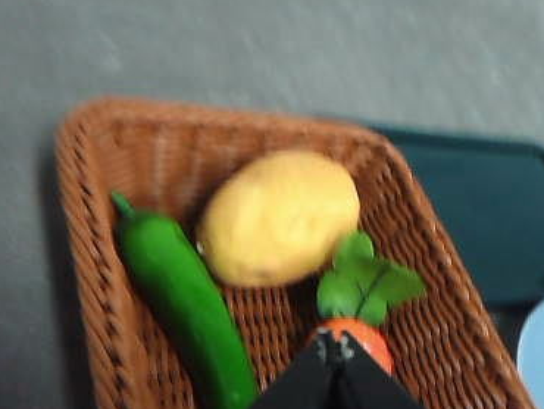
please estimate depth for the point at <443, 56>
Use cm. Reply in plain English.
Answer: It's 63.8 centimeters away.
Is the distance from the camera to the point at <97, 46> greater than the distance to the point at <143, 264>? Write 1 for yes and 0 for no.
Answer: 1
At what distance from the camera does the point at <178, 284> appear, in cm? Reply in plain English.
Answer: Roughly 30.0 centimeters from the viewpoint.
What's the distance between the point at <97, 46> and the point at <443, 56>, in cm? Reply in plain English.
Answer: I'd say 33.9 centimeters.
